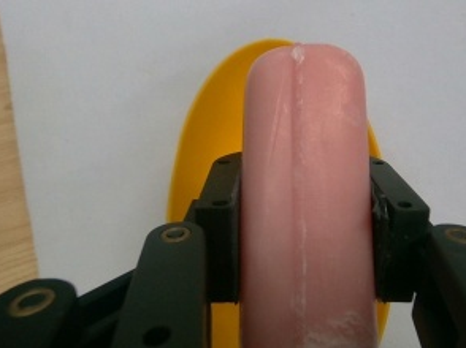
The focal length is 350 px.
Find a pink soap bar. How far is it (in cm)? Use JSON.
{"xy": [306, 264], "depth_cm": 7.4}
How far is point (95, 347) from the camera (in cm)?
6.3
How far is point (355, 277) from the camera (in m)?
0.076
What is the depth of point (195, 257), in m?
0.070
